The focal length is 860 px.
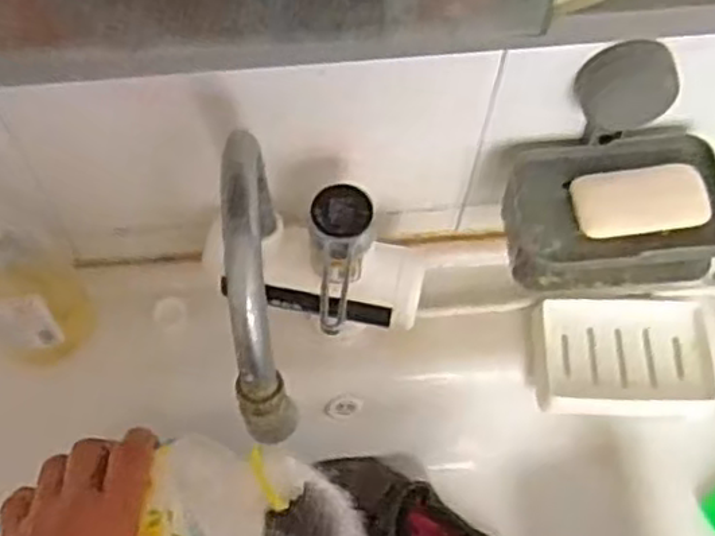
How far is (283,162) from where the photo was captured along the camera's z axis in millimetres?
569

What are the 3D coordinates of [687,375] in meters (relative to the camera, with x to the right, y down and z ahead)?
(0.244, 0.080, 0.646)

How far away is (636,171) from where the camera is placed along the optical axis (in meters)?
0.577

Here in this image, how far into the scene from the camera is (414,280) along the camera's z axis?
0.583 m

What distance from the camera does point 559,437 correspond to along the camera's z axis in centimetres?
67.1

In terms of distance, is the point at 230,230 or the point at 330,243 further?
the point at 330,243

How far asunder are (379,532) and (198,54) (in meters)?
0.496

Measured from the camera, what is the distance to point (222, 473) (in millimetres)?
503

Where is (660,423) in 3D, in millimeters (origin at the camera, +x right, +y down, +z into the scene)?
(221, 115, 635)

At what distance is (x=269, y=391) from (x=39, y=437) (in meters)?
0.283

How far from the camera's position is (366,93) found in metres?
0.530

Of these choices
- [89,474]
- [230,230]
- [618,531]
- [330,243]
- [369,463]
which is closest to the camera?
[230,230]

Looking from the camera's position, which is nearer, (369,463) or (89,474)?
(89,474)

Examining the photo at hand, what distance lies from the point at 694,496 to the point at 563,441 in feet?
0.329

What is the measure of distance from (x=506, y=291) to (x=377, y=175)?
6.26 inches

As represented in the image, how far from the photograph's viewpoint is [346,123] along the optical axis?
551 mm

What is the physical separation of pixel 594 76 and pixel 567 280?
5.22 inches

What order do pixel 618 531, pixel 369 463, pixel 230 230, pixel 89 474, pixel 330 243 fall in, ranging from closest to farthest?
pixel 230 230 < pixel 89 474 < pixel 330 243 < pixel 618 531 < pixel 369 463

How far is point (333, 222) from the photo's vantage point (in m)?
0.523

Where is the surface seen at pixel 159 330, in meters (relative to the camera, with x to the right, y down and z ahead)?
(-0.150, 0.048, 0.643)

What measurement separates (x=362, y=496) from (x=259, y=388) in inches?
12.41

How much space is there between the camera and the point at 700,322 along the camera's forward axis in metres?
0.667
